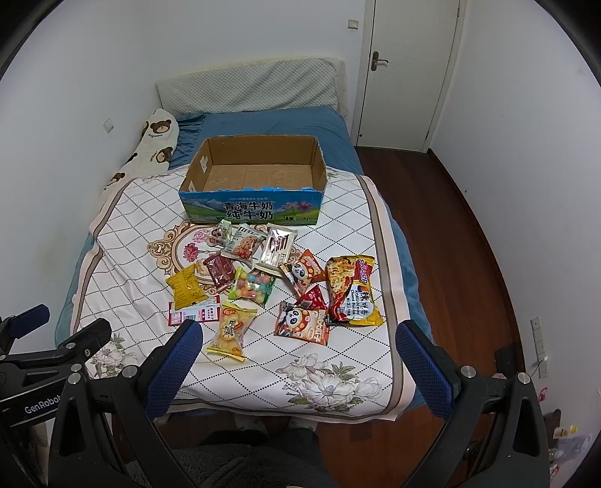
| closer one (point (239, 205), point (239, 175)) | point (239, 205) |
| distant one of point (107, 237), point (163, 103) | point (163, 103) |
| point (262, 160) / point (239, 175) distance (mm) | 55 |
| distance camera to point (262, 160) (mm) | 414 |
| camera range to point (141, 181) (mm) | 367 |
| depth to point (219, 151) (mm) | 392 |
